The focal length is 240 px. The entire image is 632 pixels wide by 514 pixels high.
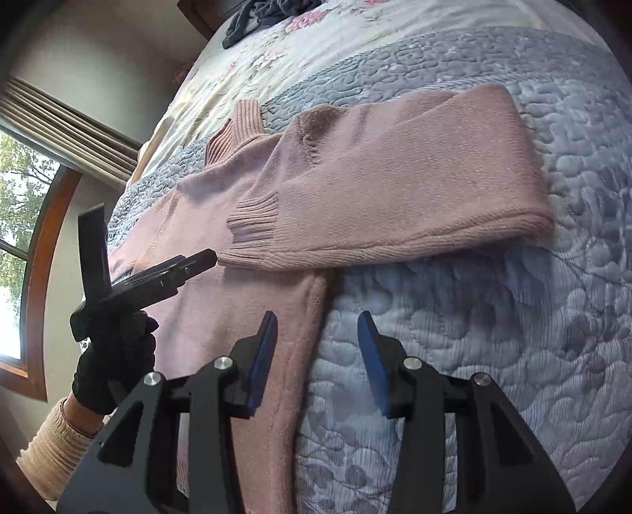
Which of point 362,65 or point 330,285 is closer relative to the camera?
point 330,285

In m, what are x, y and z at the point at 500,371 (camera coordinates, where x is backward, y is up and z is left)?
(-0.095, -0.062, -0.101)

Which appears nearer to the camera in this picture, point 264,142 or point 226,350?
point 226,350

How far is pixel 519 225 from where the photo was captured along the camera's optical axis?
0.082 m

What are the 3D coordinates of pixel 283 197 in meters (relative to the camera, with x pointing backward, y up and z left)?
(-0.234, 0.061, 0.033)

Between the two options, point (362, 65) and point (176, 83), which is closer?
point (362, 65)

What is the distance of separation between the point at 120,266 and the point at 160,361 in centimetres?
40.3

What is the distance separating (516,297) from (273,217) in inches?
8.43

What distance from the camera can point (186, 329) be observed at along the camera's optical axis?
27.1 cm

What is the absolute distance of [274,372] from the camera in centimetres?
17.3

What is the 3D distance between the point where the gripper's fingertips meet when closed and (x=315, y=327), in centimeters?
3.7

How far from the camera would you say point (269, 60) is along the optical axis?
1.532 feet

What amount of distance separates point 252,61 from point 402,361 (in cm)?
78.4

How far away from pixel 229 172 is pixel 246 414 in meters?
0.347

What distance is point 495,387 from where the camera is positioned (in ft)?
0.190

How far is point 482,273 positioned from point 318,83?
0.353 m

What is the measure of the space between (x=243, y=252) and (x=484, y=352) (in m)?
0.226

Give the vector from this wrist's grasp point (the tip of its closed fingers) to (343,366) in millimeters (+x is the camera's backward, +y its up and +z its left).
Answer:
(-18, -34, -16)

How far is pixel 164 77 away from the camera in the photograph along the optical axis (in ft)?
3.945

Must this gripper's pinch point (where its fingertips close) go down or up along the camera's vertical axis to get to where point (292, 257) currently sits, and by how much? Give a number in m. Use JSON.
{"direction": "up", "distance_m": 0.038}

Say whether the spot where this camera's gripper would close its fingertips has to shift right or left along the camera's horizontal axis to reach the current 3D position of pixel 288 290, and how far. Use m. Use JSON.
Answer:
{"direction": "left", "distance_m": 0.025}

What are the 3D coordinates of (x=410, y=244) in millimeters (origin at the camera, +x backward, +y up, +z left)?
(-127, 8, -52)

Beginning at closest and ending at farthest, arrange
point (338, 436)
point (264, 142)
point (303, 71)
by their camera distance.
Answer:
point (338, 436)
point (264, 142)
point (303, 71)

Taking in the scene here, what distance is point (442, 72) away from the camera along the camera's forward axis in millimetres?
178

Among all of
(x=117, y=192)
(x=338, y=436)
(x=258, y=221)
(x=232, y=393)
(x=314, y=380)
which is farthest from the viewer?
(x=117, y=192)

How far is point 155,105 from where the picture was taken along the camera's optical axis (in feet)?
3.940

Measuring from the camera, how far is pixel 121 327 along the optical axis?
5.79 inches
